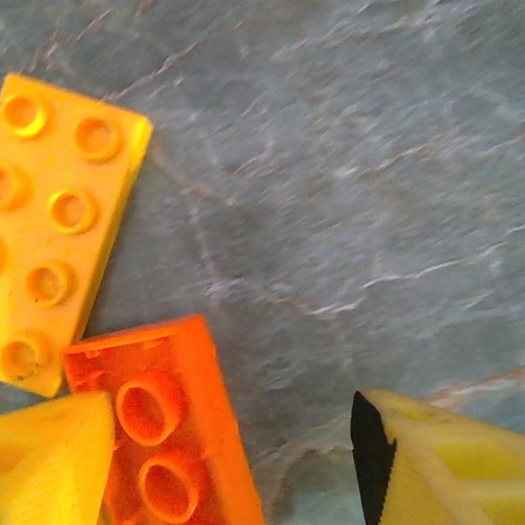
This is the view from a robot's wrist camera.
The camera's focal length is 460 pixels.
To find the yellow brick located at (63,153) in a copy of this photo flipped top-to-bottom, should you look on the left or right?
left

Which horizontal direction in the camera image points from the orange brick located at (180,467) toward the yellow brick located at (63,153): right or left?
left

